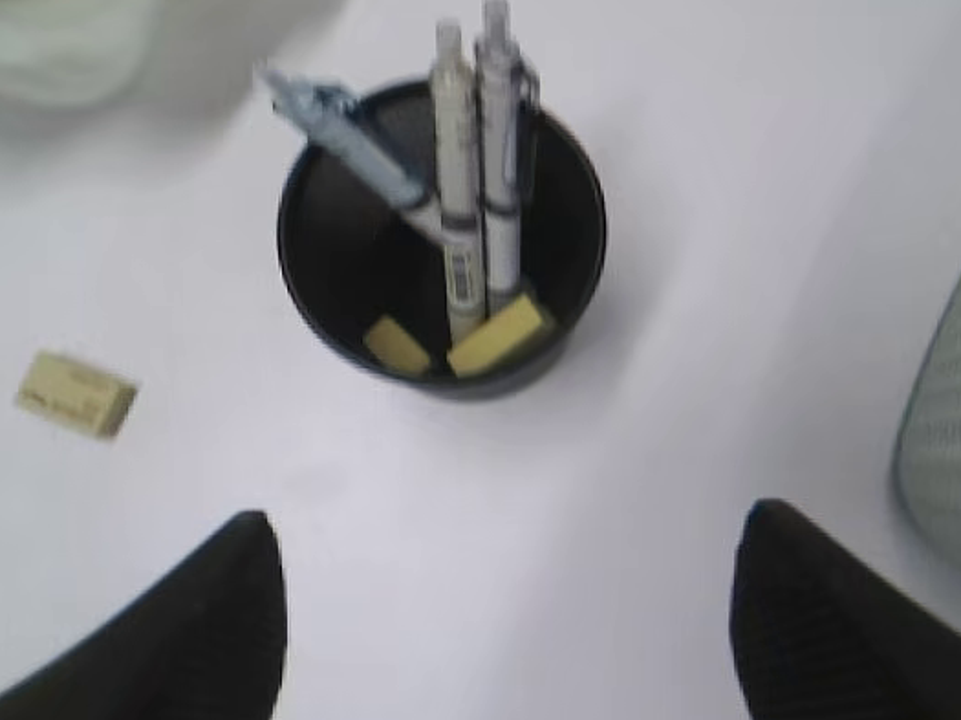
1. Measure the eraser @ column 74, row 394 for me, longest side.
I'd guess 0.036 m.
